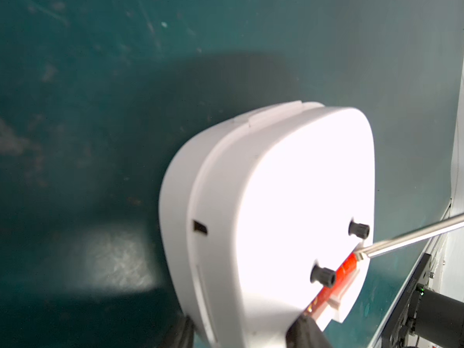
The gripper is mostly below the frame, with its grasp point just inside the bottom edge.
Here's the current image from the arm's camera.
> in gripper-cam coordinates, is the black knob at column 324, row 275 an up move or a down move? Use a full sentence.
In the wrist camera image, pointing straight at the black knob at column 324, row 275 requires the gripper to move up.
> Must the end effector translate rightward to align with the black knob at column 324, row 275? Return a boolean.
True
> Find the distance between the black knob at column 324, row 275 and the camera. I need it in inches. Use a full sentence.
From the lens, the black knob at column 324, row 275 is about 4in away.
